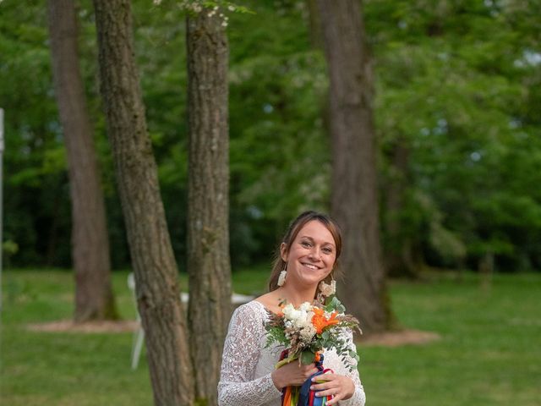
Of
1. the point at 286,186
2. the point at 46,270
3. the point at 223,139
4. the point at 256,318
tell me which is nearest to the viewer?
the point at 256,318

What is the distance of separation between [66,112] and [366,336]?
258 inches

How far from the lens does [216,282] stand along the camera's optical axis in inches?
431

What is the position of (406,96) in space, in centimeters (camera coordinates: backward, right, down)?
(-2973, 237, -185)

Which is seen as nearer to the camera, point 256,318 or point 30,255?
point 256,318

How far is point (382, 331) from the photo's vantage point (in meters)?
26.3

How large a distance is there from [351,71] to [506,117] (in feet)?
41.1

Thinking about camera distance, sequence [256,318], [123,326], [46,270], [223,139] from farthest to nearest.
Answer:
[46,270], [123,326], [223,139], [256,318]

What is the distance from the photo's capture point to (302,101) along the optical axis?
38.9 m

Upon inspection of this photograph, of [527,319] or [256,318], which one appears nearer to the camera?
[256,318]

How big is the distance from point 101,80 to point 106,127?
29cm

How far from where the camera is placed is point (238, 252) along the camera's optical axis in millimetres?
71191

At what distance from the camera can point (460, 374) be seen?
21.1 meters

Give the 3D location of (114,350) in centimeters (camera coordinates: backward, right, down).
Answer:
(-2483, -227, 215)

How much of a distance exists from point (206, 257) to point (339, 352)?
4.85 meters

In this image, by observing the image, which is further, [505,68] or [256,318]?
[505,68]

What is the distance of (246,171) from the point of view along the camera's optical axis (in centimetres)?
4436

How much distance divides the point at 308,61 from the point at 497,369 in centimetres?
1011

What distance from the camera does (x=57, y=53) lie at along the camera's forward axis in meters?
27.7

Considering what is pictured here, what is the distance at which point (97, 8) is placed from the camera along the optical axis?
33.5ft

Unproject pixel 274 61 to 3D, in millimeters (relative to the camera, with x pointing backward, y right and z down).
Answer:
(-32802, 73, -2727)

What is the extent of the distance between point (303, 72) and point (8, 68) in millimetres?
5326

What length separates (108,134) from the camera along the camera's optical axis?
34.3 ft
